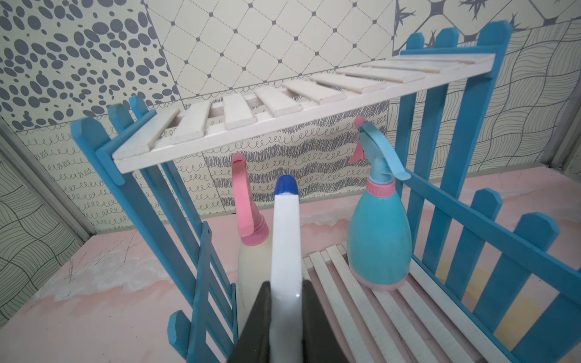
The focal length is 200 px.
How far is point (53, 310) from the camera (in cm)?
36.9
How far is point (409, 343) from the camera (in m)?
0.231
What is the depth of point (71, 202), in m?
0.522
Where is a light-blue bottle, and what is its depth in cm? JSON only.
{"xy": [378, 235], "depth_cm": 24.3}
